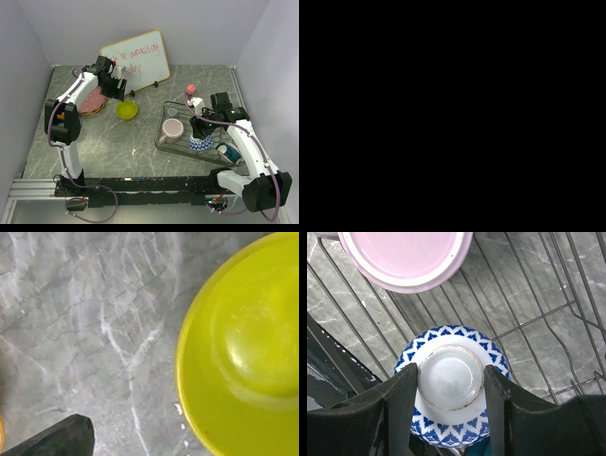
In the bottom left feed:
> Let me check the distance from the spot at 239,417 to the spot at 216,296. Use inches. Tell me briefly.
Roughly 2.3 inches.
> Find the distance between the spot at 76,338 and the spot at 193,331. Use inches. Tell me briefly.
Around 2.6 inches.
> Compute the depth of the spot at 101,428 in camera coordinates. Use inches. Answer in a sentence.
Its depth is about 10.2 inches.
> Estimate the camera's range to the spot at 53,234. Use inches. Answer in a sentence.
The depth is 8.9 inches.
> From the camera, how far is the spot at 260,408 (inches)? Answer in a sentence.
I'd estimate 9.6 inches.
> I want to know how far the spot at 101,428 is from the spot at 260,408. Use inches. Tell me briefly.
Just about 3.2 inches.
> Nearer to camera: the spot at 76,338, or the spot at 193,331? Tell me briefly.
Should be the spot at 193,331.
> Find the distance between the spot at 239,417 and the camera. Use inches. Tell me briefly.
Depth: 9.1 inches.
